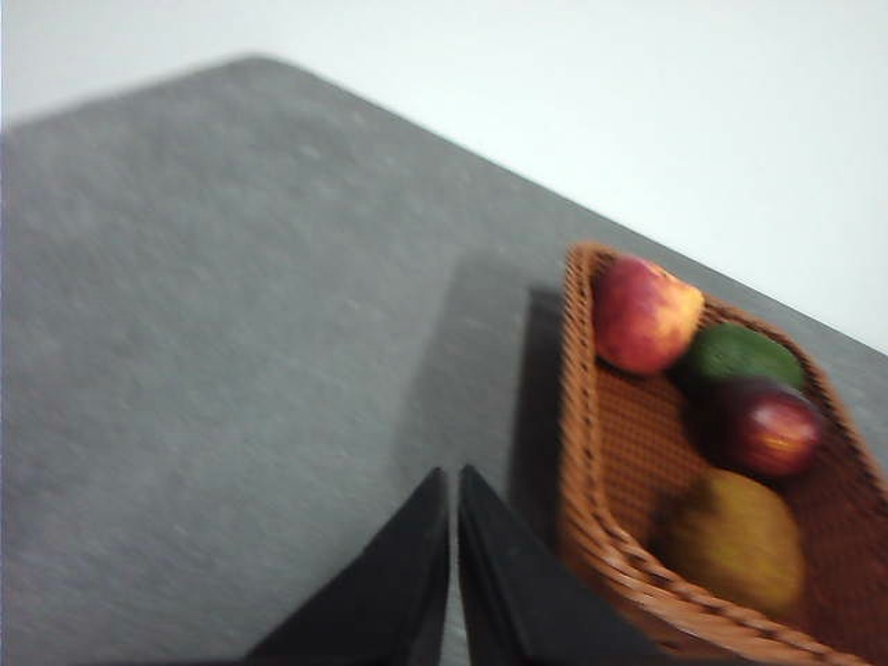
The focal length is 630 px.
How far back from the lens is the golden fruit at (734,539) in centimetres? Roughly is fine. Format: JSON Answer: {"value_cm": 26}
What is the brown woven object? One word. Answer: Basket
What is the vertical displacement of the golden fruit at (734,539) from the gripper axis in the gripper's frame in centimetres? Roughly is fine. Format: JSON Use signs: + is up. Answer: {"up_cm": -10}
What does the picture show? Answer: A dark gripper is in front of a gray surface with a brown woven basket holding red, green, dark red and yellowish-brown produce-like items.
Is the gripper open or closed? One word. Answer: Closed
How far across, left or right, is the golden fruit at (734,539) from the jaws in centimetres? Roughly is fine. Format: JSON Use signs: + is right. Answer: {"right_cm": 12}
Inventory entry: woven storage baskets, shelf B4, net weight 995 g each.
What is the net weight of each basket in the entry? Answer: The net weight of each basket is 995 g.
